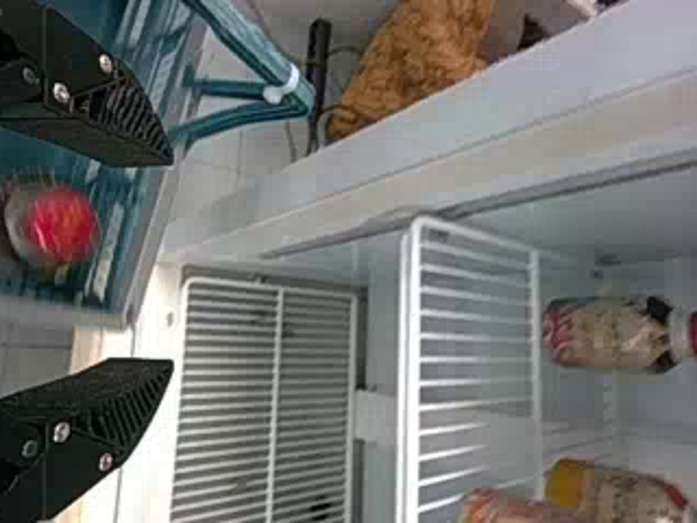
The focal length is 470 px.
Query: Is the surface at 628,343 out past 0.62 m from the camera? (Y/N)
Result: N
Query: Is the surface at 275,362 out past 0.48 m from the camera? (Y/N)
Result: Y
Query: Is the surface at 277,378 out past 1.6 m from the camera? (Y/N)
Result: N
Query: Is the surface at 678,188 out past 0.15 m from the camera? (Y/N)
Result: Y
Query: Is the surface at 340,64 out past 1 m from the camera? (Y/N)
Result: Y
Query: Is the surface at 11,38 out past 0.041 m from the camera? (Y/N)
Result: Y
